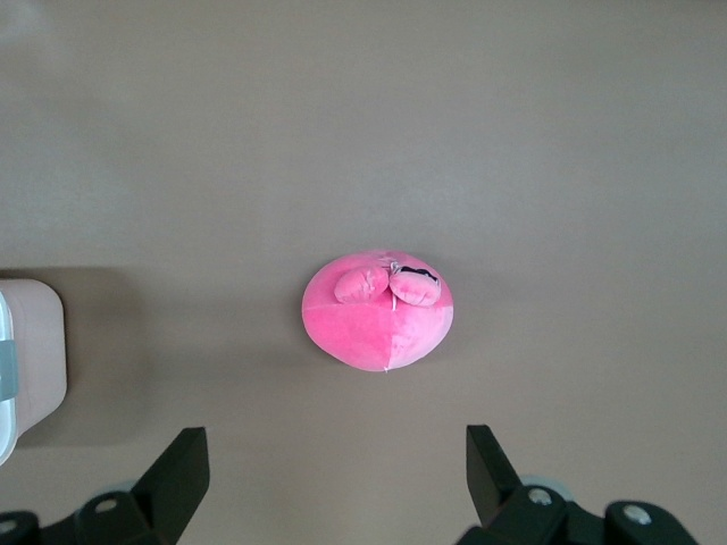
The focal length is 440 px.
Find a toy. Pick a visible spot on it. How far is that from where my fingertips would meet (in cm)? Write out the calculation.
Where the fingertips would meet: at (337, 434), depth ≈ 16.4 cm
Toy: at (377, 310), depth ≈ 48.1 cm
Ahead = object depth − fingertip depth = 48.1 − 16.4 = 31.7 cm
Right of the fingertips ≈ 2.3 cm
Down from the fingertips ≈ -2.0 cm
Straight-line distance = √(ahead² + right² + down²) = √(31.7² + 2.3² + (-2.0)²) = 31.8 cm
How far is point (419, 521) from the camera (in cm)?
65.8
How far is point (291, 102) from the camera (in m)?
0.599
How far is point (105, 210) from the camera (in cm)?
60.6
